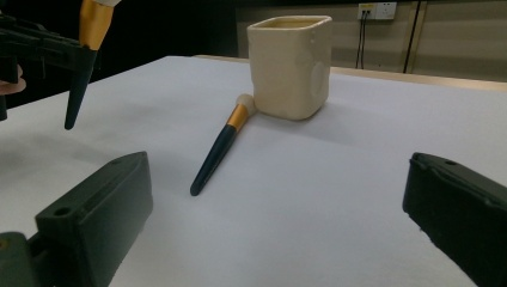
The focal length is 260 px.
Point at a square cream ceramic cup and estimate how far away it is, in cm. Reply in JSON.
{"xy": [289, 38], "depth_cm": 26.5}
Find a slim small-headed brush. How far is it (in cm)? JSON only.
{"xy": [245, 110], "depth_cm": 32.9}
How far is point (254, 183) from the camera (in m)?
0.235
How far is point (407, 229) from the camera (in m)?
0.178
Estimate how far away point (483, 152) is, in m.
0.237
